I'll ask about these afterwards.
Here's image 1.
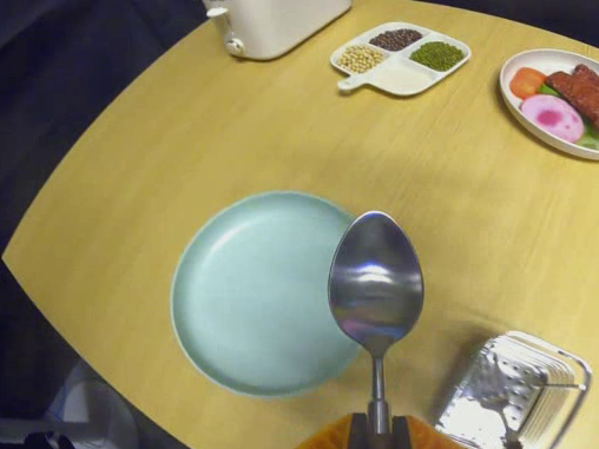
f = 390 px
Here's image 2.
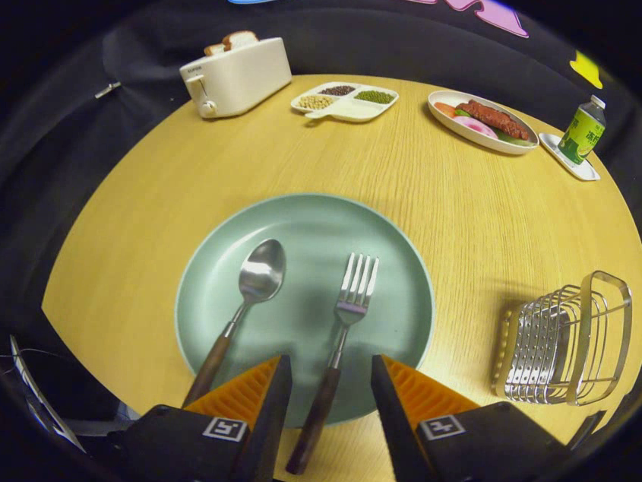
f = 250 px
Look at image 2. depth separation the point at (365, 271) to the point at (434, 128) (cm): 11.5
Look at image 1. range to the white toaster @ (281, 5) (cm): 46.6
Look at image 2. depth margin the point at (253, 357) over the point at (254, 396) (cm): 7.8
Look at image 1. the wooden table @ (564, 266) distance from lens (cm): 28.1
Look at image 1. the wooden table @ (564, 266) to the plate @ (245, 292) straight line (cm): 29.7
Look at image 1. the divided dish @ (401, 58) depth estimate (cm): 45.9
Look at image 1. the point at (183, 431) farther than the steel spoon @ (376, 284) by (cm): 16.0
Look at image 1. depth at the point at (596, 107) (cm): 31.9
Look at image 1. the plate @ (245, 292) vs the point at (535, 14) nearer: plate @ (245, 292)
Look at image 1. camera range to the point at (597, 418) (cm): 20.3
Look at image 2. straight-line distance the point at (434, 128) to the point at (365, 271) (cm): 28.6
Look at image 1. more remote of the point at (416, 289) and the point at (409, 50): point at (409, 50)
